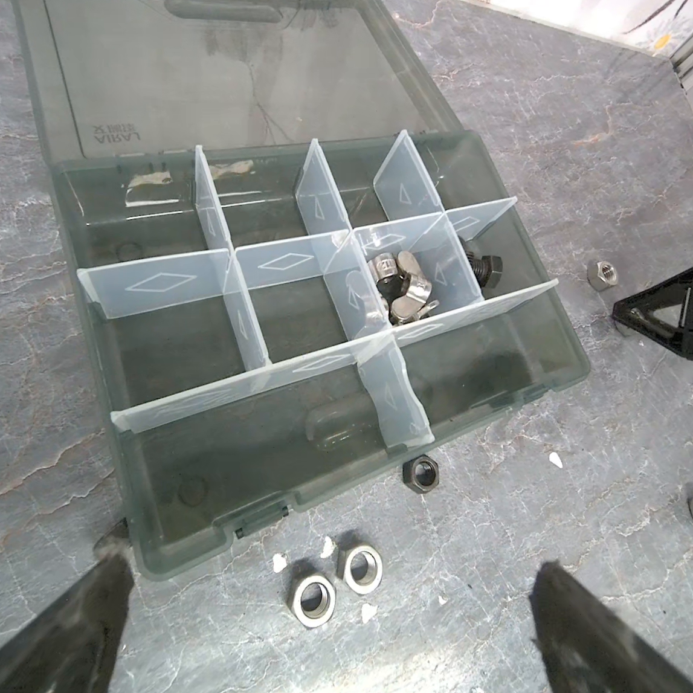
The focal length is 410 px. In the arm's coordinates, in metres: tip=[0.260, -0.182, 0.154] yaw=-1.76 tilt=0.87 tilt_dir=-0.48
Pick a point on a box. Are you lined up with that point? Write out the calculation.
Box: pixel (553, 341)
Going straight down, the gripper lands at: (238, 538)
Gap right in the picture ≈ 0.217 m
Gap up in the picture ≈ 0.123 m
Picture right, in the arm's axes = (cos(yaw), sin(yaw)) = (cos(-1.76), sin(-1.76)) = (-0.188, -0.982)
Picture up, in the arm's axes = (-sin(yaw), cos(yaw)) = (0.982, -0.188)
Move = gap right · picture right + gap up · picture up = 0.217 · (-0.188, -0.982) + 0.123 · (0.982, -0.188) = (0.080, -0.236) m
Goal = tip + move = (0.260, -0.182) + (0.080, -0.236) = (0.340, -0.418) m
Distance to move = √(0.080² + (-0.236)²) = 0.249 m
Lined up (within 0.02 m)? 0.249 ≥ 0.02, so no
